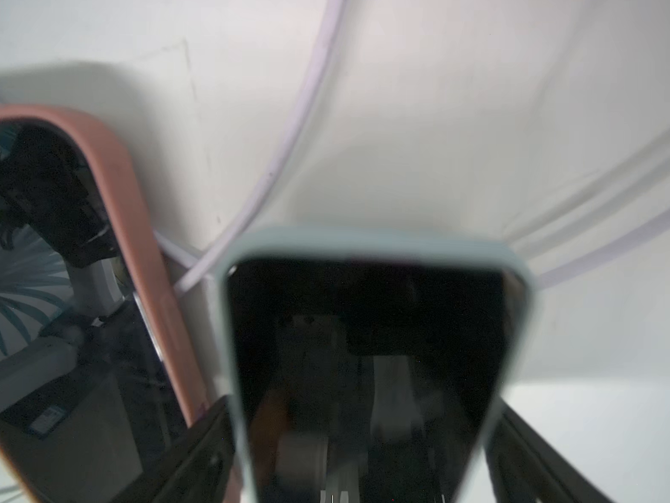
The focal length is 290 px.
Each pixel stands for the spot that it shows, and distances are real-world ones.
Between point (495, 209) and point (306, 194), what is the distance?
0.182 ft

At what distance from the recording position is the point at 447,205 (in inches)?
3.19

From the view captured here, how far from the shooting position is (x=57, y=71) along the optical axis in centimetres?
7.8

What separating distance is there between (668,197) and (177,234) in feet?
0.478

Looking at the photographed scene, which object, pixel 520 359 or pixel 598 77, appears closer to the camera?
pixel 598 77

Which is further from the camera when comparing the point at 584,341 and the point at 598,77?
the point at 584,341

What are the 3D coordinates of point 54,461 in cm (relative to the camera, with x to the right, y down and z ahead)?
(-9.6, 6.7, 10.9)

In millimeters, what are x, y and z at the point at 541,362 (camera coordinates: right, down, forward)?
(73, 37, 97)

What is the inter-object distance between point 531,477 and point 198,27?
0.426 ft

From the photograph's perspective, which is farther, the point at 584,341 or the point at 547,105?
the point at 584,341

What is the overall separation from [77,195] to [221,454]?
76 millimetres

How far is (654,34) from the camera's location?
63 mm

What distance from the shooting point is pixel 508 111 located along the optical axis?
0.234ft

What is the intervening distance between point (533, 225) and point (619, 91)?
37 mm

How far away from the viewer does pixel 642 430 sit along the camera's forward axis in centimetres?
10.4

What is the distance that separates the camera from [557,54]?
0.066 metres

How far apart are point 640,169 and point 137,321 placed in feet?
0.485

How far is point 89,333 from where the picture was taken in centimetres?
9.0

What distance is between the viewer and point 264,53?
7.2 cm

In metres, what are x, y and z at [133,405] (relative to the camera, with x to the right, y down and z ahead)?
(-0.064, 0.045, 0.098)

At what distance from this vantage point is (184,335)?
0.095 metres
